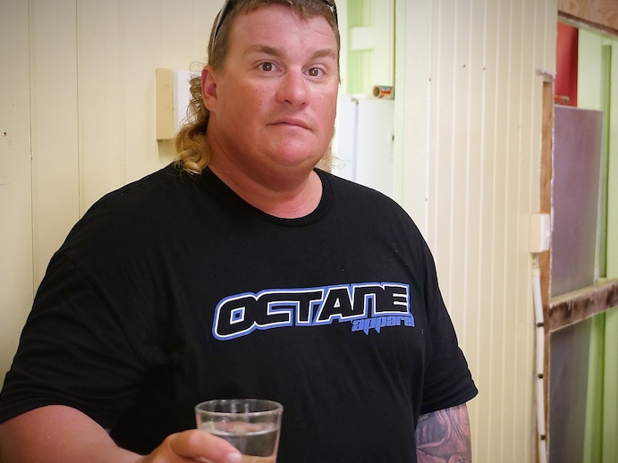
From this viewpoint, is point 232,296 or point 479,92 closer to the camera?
point 232,296

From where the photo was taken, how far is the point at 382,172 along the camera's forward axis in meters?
2.39

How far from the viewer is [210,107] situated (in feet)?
4.33

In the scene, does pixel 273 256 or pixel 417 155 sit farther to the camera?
pixel 417 155

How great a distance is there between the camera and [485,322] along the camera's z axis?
2418 millimetres

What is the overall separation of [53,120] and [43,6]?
0.61 feet

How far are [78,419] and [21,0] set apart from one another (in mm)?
676

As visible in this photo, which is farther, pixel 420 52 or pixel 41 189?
pixel 420 52

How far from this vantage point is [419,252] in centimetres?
147

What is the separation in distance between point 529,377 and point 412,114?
1.20 metres

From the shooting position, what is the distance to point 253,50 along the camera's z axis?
124cm

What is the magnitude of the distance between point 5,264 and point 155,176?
28 centimetres

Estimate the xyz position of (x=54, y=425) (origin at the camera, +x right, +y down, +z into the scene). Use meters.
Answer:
(-0.32, 0.24, 1.00)

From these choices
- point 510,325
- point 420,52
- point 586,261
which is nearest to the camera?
point 420,52

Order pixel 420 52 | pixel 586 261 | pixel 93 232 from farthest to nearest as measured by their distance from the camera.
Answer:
pixel 586 261
pixel 420 52
pixel 93 232

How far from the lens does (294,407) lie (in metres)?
1.18

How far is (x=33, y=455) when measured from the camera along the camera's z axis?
0.99 meters

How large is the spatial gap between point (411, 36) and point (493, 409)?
48.0 inches

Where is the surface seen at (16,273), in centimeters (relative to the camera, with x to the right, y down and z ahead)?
(-48, 7, 129)

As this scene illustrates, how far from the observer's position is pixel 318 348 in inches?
47.8

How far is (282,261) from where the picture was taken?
4.05ft

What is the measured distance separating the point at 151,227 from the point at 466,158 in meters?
1.34

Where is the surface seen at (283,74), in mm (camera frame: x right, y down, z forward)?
(-40, -251, 1247)
